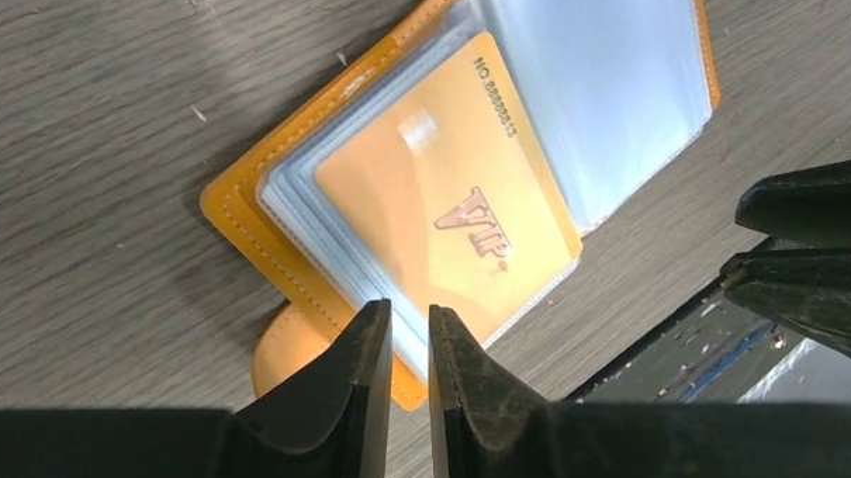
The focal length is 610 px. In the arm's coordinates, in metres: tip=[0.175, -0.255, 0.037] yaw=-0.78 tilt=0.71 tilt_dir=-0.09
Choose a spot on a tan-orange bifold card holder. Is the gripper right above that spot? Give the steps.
Tan-orange bifold card holder: pixel (419, 196)
Going straight down, the gripper lands at: (374, 290)
Gap right in the picture ≈ 0.013 m
Gap up in the picture ≈ 0.024 m
Picture right, in the arm's axes = (cos(yaw), sin(yaw)) = (cos(-0.78), sin(-0.78)) = (0.711, -0.703)
Picture up, in the arm's axes = (-sin(yaw), cos(yaw)) = (0.703, 0.711)
Move = gap right × picture right + gap up × picture up = 0.013 × (0.711, -0.703) + 0.024 × (0.703, 0.711) = (0.026, 0.008) m
Goal = tip + move = (0.175, -0.255) + (0.026, 0.008) = (0.201, -0.247) m
Length of the move = √(0.026² + 0.008²) = 0.027 m
Lined up (within 0.02 m)? 0.027 ≥ 0.02, so no
